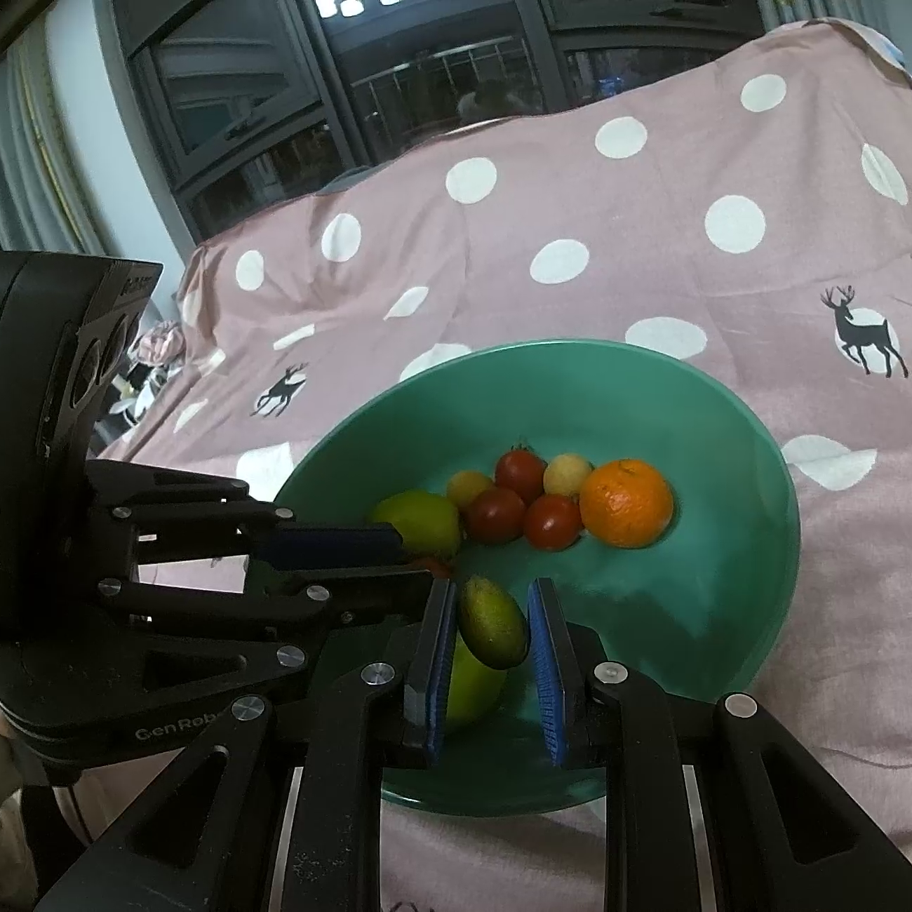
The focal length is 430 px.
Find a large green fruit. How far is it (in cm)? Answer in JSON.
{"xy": [421, 520], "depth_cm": 21.0}
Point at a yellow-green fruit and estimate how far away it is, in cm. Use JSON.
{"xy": [470, 685], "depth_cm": 14.8}
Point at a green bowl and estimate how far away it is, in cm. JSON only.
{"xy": [705, 597], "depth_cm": 16.2}
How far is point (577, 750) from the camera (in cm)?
6.5
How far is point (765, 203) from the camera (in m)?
0.309
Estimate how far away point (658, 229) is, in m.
0.388
